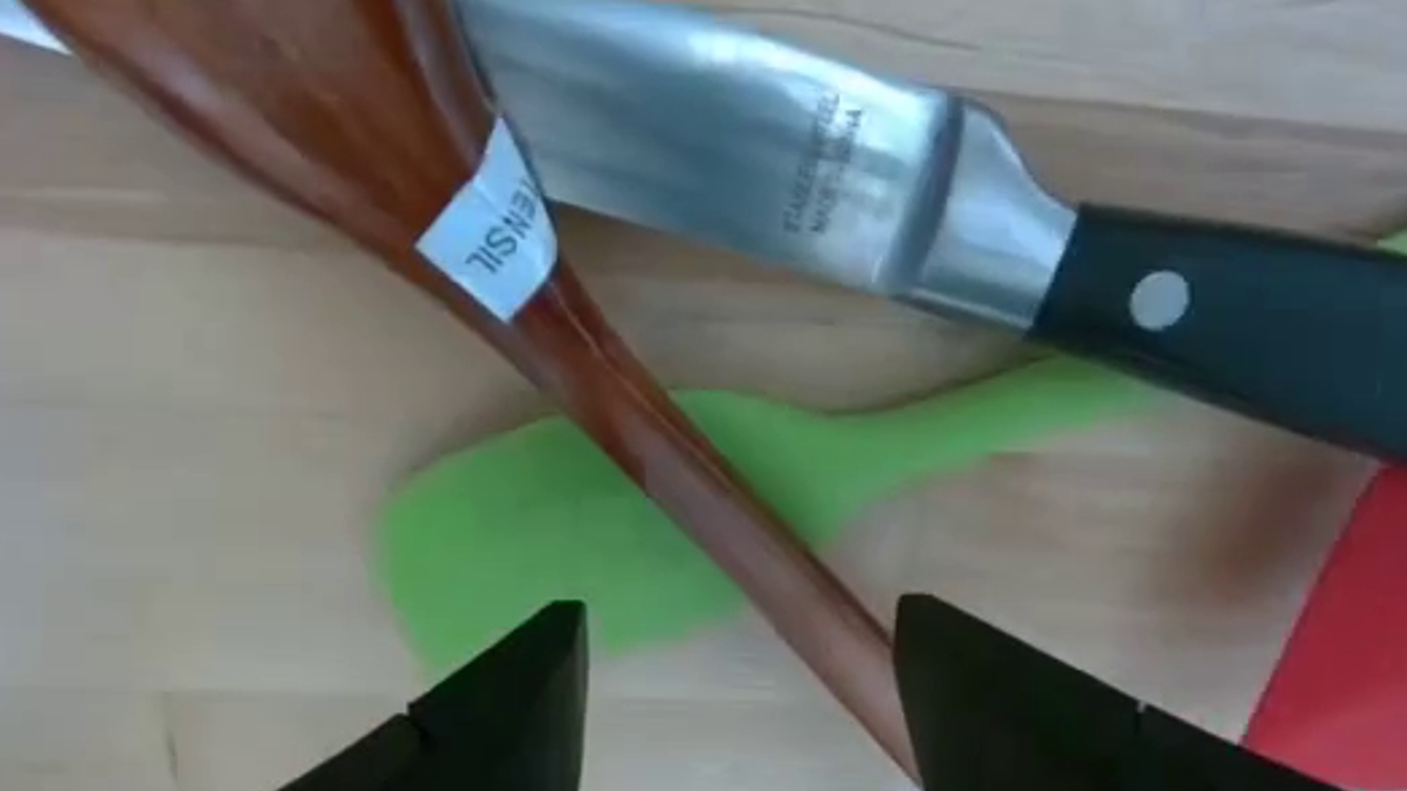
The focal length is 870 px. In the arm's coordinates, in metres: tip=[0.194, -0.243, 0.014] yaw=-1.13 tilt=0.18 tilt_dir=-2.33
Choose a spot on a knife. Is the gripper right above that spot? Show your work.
Knife: at (708, 133)
Spot straight below the gripper: (722, 579)
Error right in the image ~ -0.004 m
Error up in the image ~ 0.058 m
Image right, in the arm's axes = (cos(yaw), sin(yaw)) = (cos(-1.13), sin(-1.13)) = (0.427, -0.904)
Image up, in the arm's axes = (-sin(yaw), cos(yaw)) = (0.904, 0.427)
Move = error right * image right + error up * image up = -0.004 * (0.427, -0.904) + 0.058 * (0.904, 0.427) = (0.051, 0.028) m
New position = tip + move = (0.194, -0.243) + (0.051, 0.028) = (0.245, -0.215) m
Length of the move = sqrt(0.051**2 + 0.028**2) = 0.058 m
Lined up (within 0.02 m)? 0.058 >= 0.02, so no
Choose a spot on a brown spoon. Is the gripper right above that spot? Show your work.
Brown spoon: at (313, 76)
Spot straight below the gripper: (722, 579)
Error right in the image ~ -0.040 m
Error up in the image ~ 0.064 m
Image right, in the arm's axes = (cos(yaw), sin(yaw)) = (cos(-1.13), sin(-1.13)) = (0.427, -0.904)
Image up, in the arm's axes = (-sin(yaw), cos(yaw)) = (0.904, 0.427)
Move = error right * image right + error up * image up = -0.040 * (0.427, -0.904) + 0.064 * (0.904, 0.427) = (0.041, 0.063) m
New position = tip + move = (0.194, -0.243) + (0.041, 0.063) = (0.235, -0.180) m
Length of the move = sqrt(0.041**2 + 0.063**2) = 0.075 m
Lined up (within 0.02 m)? 0.075 >= 0.02, so no
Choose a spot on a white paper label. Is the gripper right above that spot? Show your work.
White paper label: at (488, 240)
Spot straight below the gripper: (722, 579)
Error right in the image ~ -0.027 m
Error up in the image ~ 0.049 m
Image right, in the arm's axes = (cos(yaw), sin(yaw)) = (cos(-1.13), sin(-1.13)) = (0.427, -0.904)
Image up, in the arm's axes = (-sin(yaw), cos(yaw)) = (0.904, 0.427)
Move = error right * image right + error up * image up = -0.027 * (0.427, -0.904) + 0.049 * (0.904, 0.427) = (0.033, 0.045) m
New position = tip + move = (0.194, -0.243) + (0.033, 0.045) = (0.227, -0.198) m
Length of the move = sqrt(0.033**2 + 0.045**2) = 0.056 m
Lined up (within 0.02 m)? 0.056 >= 0.02, so no
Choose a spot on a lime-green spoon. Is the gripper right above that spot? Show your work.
Lime-green spoon: at (517, 528)
Spot straight below the gripper: (722, 579)
Error right in the image ~ -0.028 m
Error up in the image ~ 0.007 m
Image right, in the arm's axes = (cos(yaw), sin(yaw)) = (cos(-1.13), sin(-1.13)) = (0.427, -0.904)
Image up, in the arm's axes = (-sin(yaw), cos(yaw)) = (0.904, 0.427)
Move = error right * image right + error up * image up = -0.028 * (0.427, -0.904) + 0.007 * (0.904, 0.427) = (-0.006, 0.028) m
New position = tip + move = (0.194, -0.243) + (-0.006, 0.028) = (0.188, -0.215) m
Length of the move = sqrt((-0.006)**2 + 0.028**2) = 0.029 m
Lined up (within 0.02 m)? 0.029 >= 0.02, so no
